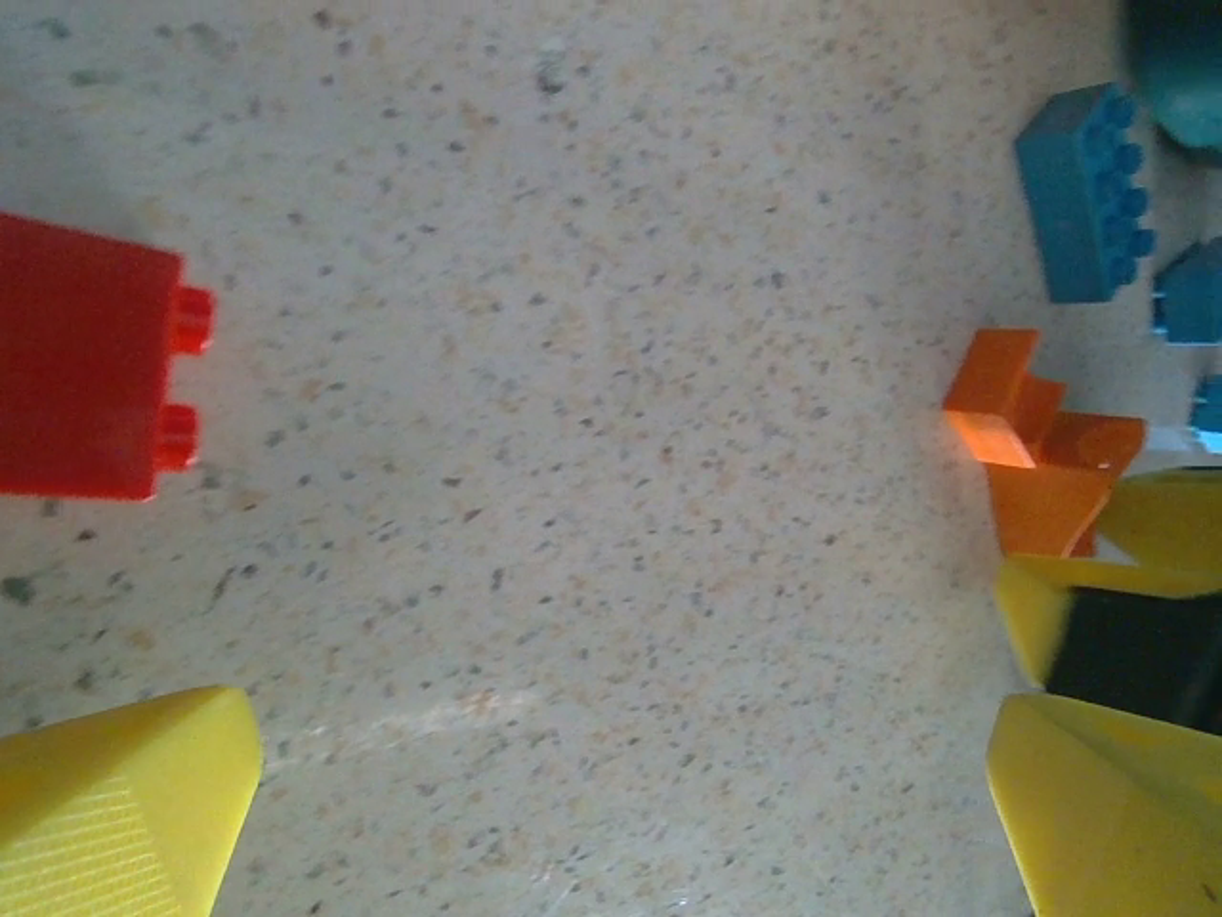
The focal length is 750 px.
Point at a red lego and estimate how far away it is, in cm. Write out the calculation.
Position in the image: (100, 310)
Endpoints: (106, 239), (106, 497)
Size in pixels = 497 - 239 = 258 px
Physical size: about 3.1 cm
Distance = focal length * physical size / size in pixels = 750 * 3.1 / 258 = 9.0 cm
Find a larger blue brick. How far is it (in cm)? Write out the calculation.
Position in the image: (1079, 163)
Endpoints: (1070, 91), (1103, 301)
Size in pixels = sqrt((1103 - 1070)^2 + (301 - 91)^2) = 213 px
Physical size: about 6.9 cm
Distance = focal length * physical size / size in pixels = 750 * 6.9 / 213 = 24.3 cm
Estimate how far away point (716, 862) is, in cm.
19.6
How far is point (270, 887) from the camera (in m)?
0.12
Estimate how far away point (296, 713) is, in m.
0.12
